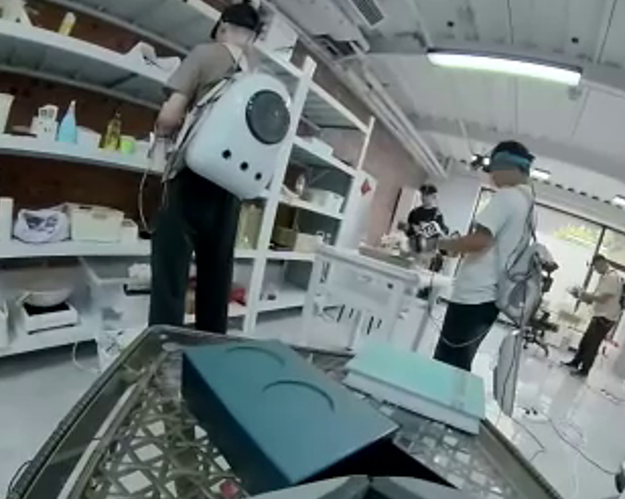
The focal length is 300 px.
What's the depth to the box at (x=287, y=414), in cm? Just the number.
26.6
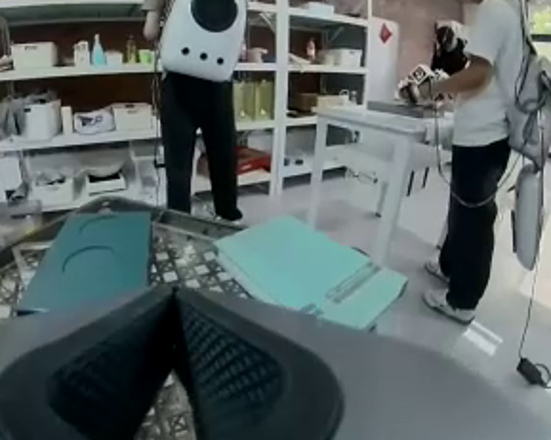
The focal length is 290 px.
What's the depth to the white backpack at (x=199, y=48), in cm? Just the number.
86.3
